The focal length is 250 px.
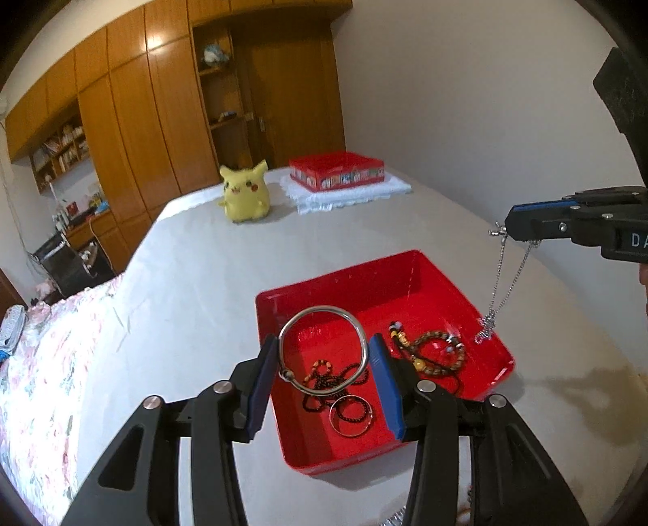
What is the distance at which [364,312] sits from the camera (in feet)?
1.20

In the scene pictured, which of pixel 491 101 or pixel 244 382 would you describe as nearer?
pixel 244 382

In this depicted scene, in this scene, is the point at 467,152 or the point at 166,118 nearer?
the point at 467,152

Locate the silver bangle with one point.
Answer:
[324, 344]

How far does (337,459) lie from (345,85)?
2.71 m

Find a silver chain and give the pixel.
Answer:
(496, 291)

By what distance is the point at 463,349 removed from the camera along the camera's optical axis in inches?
11.12

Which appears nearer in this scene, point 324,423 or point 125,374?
point 324,423

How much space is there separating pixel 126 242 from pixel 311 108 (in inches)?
89.94

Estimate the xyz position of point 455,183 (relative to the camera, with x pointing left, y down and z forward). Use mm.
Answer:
(-741, -521, 1214)

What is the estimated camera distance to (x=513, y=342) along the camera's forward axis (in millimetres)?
279

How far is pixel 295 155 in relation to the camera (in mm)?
2467

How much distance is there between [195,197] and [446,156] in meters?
1.32

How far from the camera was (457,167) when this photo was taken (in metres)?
1.14

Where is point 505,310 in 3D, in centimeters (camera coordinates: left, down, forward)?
(-29.1, 5.8, 32.5)

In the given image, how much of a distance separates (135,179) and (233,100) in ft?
3.48

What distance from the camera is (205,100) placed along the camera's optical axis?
154.7 centimetres

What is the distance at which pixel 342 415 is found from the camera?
9.85 inches

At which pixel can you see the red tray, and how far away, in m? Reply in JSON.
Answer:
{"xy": [405, 267], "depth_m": 0.369}

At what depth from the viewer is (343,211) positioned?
0.64 m
